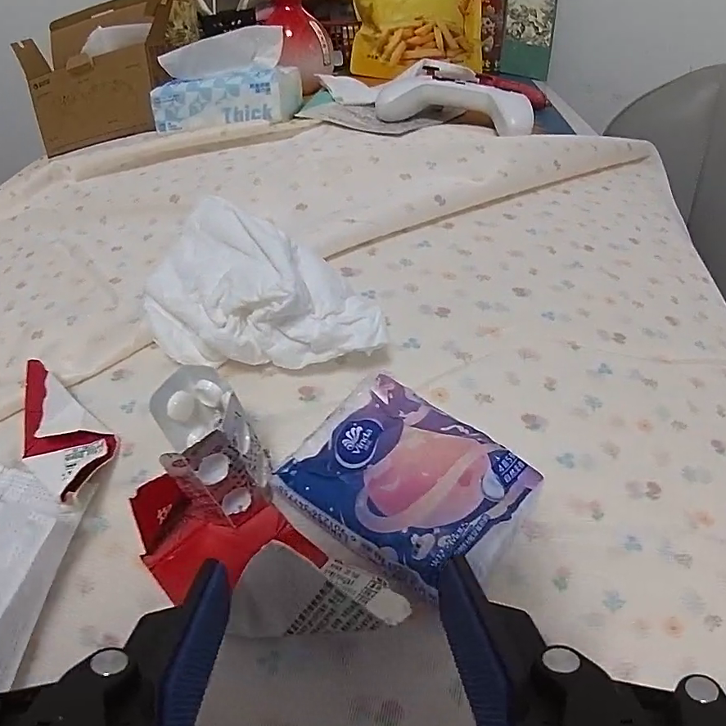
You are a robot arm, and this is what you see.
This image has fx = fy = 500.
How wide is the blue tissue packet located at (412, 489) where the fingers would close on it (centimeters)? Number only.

6.8

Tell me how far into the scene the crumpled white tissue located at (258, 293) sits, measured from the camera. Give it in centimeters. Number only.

18.2

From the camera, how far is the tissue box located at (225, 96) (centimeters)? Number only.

39.3

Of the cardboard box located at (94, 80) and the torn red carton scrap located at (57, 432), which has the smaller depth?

torn red carton scrap

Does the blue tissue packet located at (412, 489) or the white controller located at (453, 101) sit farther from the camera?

white controller

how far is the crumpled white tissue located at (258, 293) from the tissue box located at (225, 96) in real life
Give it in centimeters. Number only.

35.0

